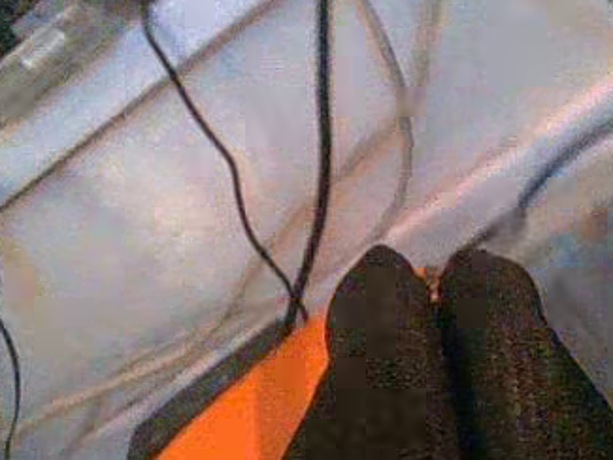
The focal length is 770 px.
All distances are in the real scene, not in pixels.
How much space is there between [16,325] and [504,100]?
34.6 cm

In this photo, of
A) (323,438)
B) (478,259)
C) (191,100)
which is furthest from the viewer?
(191,100)

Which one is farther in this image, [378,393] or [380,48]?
[380,48]

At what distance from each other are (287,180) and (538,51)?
0.167 m

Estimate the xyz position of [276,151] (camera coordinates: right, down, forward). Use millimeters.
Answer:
(-17, -47, 461)

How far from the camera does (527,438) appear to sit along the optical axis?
6.4 cm

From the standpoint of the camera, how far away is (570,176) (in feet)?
1.483

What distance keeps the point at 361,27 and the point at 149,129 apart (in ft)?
0.459

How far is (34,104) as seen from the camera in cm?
46.2

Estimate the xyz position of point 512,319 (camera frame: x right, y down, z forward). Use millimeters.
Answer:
(21, 9, 77)

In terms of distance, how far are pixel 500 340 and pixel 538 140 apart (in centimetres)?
40.4

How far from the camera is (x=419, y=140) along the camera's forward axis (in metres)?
0.456

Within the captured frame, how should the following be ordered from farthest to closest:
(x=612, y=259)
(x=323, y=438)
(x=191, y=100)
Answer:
(x=191, y=100), (x=612, y=259), (x=323, y=438)

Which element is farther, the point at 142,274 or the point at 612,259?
the point at 142,274

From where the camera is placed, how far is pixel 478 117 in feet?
1.480

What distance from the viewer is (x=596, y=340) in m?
0.336

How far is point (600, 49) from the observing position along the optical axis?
43.4 cm

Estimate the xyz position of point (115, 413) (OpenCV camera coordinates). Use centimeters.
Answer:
(-13.0, 12.7, 53.4)

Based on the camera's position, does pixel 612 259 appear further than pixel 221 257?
No

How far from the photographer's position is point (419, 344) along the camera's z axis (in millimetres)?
77

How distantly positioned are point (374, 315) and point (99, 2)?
0.376 metres

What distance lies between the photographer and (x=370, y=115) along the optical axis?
44.7 centimetres

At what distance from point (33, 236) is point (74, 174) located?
5.1cm
